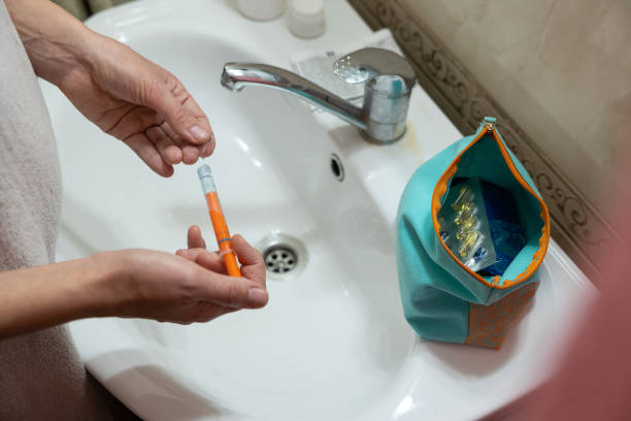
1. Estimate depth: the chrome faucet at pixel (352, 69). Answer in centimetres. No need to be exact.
Around 70 cm
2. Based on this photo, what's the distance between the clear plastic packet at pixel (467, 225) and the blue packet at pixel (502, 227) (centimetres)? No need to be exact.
Around 3 cm
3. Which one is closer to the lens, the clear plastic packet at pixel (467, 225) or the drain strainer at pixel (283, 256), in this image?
The clear plastic packet
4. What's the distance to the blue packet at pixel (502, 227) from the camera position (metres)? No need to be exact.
Around 0.67 m
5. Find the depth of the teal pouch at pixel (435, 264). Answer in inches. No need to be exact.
Around 25 in
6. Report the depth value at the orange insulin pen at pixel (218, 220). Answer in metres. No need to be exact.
Around 0.66 m
